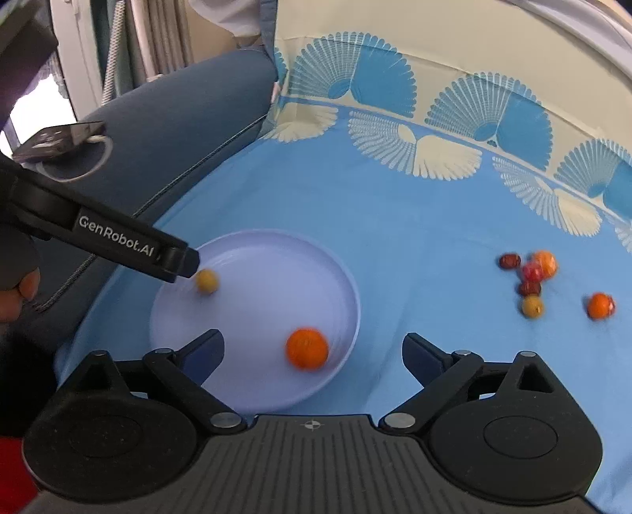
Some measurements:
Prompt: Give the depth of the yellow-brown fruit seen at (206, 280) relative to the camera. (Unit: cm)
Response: 28.6 centimeters.

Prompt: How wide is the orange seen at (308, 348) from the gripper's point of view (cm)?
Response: 3.7 centimeters.

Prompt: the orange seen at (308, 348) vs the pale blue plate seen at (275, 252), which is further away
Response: The pale blue plate.

